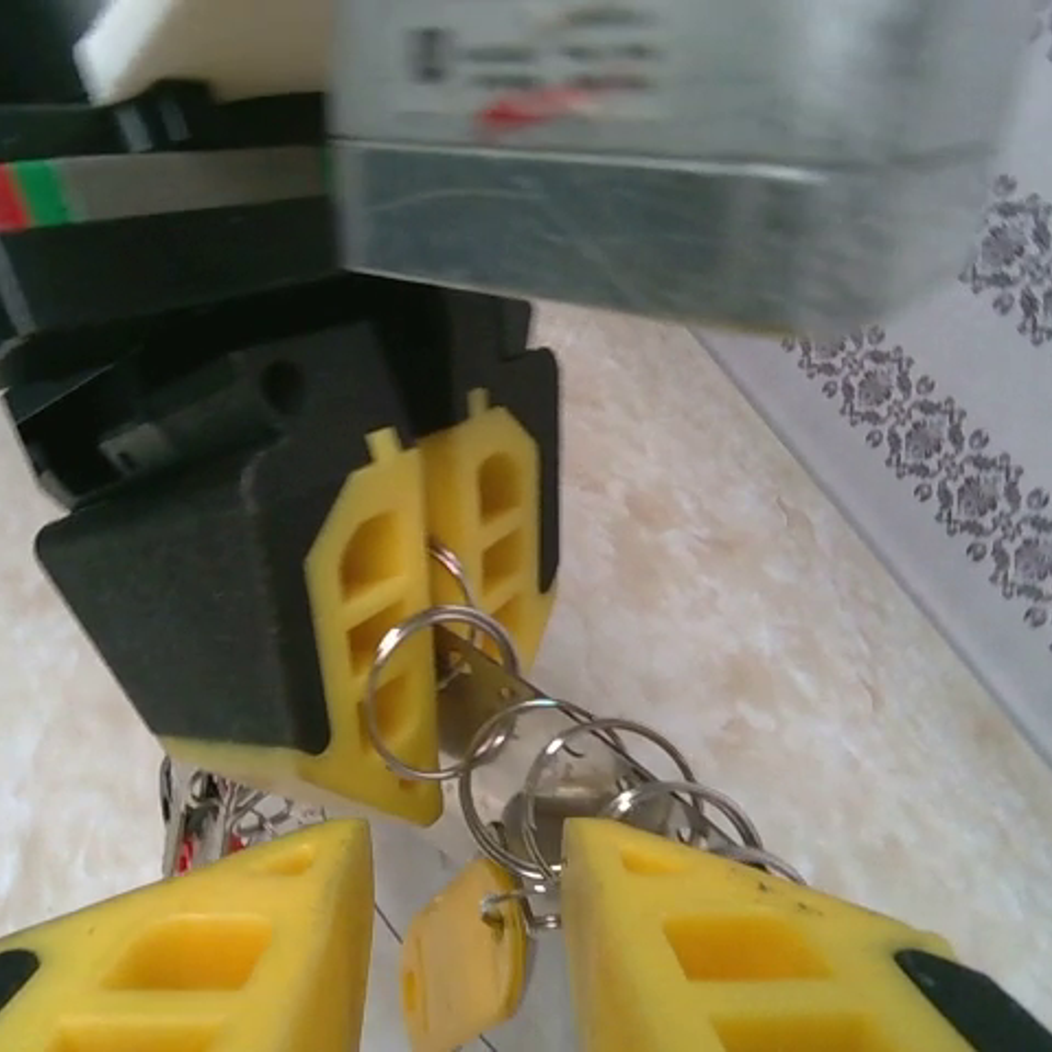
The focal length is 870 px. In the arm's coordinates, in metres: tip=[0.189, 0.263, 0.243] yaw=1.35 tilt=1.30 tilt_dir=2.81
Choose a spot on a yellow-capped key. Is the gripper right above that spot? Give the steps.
Yellow-capped key: pixel (465, 976)
Where the gripper would land: (471, 861)
Offset right in the picture ≈ 0.014 m
Offset up in the picture ≈ 0.002 m
Picture right, in the arm's axes = (cos(yaw), sin(yaw)) = (cos(1.35), sin(1.35)) = (0.219, 0.976)
Picture up, in the arm's axes = (-sin(yaw), cos(yaw)) = (-0.976, 0.219)
Move = offset right × picture right + offset up × picture up = 0.014 × (0.219, 0.976) + 0.002 × (-0.976, 0.219) = (0.001, 0.014) m
New position = tip + move = (0.189, 0.263) + (0.001, 0.014) = (0.190, 0.277) m
Distance to move = √(0.001² + 0.014²) = 0.014 m
Lined up (within 0.02 m)? 0.014 < 0.02, so yes
